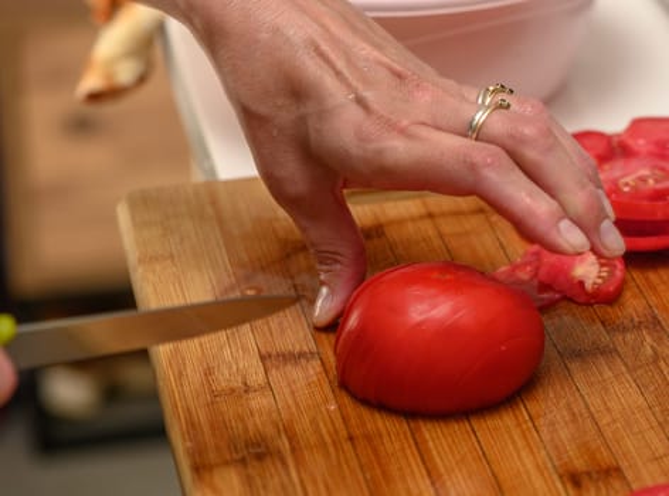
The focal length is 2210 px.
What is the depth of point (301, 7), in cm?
86.7
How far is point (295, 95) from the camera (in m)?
0.855
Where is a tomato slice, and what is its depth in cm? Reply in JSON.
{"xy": [564, 277], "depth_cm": 88.6}
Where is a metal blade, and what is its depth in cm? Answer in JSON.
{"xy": [133, 329], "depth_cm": 81.7}
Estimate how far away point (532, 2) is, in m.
0.950
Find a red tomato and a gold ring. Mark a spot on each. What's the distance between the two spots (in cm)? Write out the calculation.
Red tomato: pixel (437, 339), depth ≈ 81.6 cm
Gold ring: pixel (485, 115), depth ≈ 83.2 cm
Gap across the image ≈ 8.6 cm
Depth gap = 83.2 − 81.6 = 1.6 cm
Total distance = √(gap across the image² + depth gap²) = √(8.6² + 1.6²) = 8.7 cm
